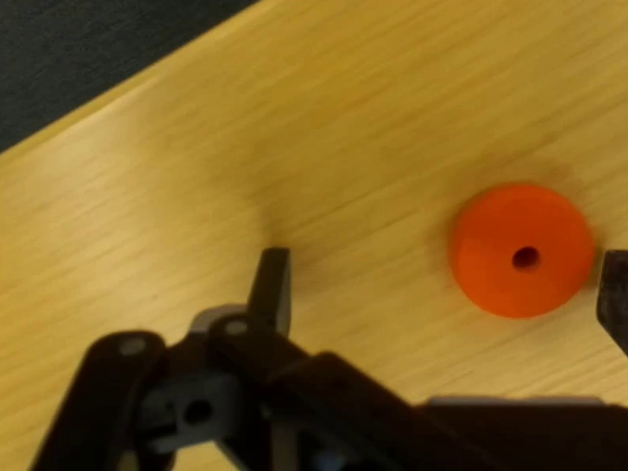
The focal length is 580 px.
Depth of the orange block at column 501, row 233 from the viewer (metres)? 0.152m.
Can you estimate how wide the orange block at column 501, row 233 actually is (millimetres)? 37mm.
